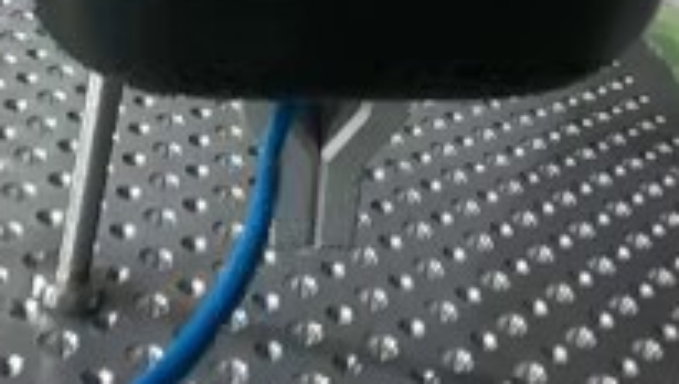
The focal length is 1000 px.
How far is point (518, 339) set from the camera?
0.920 ft

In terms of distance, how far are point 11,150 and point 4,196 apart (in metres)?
0.025

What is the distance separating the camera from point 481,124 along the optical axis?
1.311 ft

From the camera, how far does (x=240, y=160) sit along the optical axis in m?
0.322

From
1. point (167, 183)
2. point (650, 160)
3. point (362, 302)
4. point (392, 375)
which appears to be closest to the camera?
point (392, 375)

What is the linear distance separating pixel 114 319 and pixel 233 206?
2.60 inches

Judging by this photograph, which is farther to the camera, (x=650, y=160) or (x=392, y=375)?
(x=650, y=160)

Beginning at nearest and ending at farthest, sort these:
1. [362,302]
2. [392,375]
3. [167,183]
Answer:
[392,375] < [362,302] < [167,183]

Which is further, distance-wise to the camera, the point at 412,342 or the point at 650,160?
the point at 650,160

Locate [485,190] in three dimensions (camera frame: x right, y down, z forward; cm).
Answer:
(5.0, -0.1, 35.1)

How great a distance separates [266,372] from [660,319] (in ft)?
0.436

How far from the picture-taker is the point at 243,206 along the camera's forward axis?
299 mm

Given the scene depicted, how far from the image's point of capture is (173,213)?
285mm

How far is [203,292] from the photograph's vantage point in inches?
10.17

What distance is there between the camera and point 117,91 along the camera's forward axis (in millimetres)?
212

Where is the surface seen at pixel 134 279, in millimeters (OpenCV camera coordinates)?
(-52, 23, 254)

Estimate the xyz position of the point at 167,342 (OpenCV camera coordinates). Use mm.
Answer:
(-41, 36, 238)

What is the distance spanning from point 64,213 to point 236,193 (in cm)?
5.7

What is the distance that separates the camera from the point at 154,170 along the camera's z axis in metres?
0.301

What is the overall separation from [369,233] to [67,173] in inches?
3.61

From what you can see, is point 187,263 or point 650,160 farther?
point 650,160

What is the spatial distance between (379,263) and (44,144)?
0.106m

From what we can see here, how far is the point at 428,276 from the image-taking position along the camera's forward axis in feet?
0.992
